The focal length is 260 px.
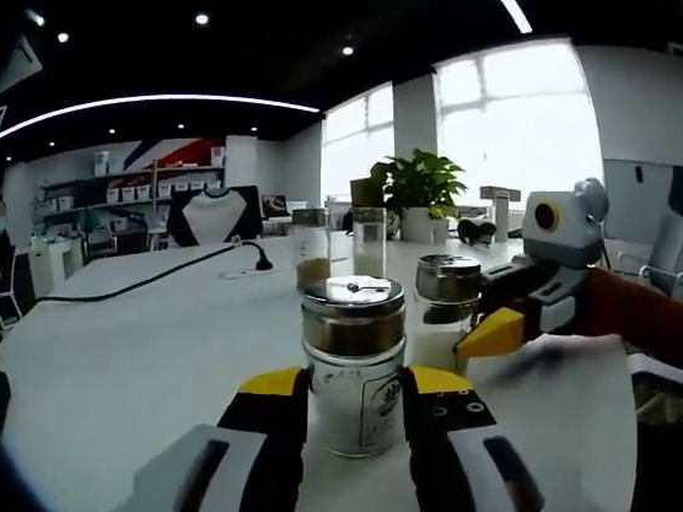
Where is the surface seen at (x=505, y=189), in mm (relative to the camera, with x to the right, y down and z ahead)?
(1145, -470, 1508)

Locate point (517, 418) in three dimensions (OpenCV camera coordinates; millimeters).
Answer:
(106, 100, 107)

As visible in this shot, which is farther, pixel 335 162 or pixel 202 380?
pixel 335 162

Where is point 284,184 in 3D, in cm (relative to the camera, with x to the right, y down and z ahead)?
(-123.4, -151.8, 529.9)

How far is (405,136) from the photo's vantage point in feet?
9.09

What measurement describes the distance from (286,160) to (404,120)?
3133mm

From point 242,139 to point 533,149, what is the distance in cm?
501.5

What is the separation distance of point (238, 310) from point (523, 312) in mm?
302

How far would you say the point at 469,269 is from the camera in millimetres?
145

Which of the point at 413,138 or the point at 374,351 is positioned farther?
the point at 413,138

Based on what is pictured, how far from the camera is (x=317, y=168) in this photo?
4.31 metres

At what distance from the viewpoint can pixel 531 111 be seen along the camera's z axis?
1.59m

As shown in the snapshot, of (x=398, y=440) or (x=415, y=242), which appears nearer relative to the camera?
(x=398, y=440)

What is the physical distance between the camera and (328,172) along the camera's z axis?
4.16 m

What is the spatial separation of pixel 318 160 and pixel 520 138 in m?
3.26

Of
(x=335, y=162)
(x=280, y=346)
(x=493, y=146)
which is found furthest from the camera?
(x=335, y=162)

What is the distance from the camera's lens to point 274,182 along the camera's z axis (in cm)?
515.7

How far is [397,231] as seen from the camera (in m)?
1.00

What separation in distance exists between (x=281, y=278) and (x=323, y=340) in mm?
374

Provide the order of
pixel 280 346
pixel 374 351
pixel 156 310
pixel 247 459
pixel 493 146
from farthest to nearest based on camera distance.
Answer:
1. pixel 493 146
2. pixel 156 310
3. pixel 280 346
4. pixel 374 351
5. pixel 247 459

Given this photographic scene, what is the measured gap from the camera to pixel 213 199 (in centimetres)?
108.9

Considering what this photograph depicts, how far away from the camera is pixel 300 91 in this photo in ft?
11.62

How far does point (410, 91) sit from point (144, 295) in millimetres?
3256
